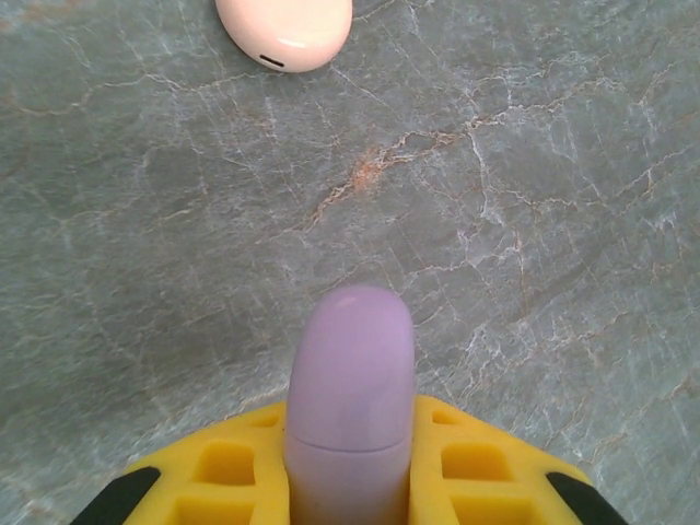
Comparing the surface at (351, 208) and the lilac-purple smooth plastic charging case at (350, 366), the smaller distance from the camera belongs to the lilac-purple smooth plastic charging case at (350, 366).
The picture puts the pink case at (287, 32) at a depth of 0.14 metres.
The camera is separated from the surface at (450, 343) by 0.18 metres.
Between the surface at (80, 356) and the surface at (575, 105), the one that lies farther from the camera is the surface at (575, 105).
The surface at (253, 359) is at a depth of 0.15 metres.
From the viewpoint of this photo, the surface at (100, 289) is 0.13 metres away.
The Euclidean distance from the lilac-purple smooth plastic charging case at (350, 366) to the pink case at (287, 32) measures 0.13 metres.
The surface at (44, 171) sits 0.13 metres from the camera.
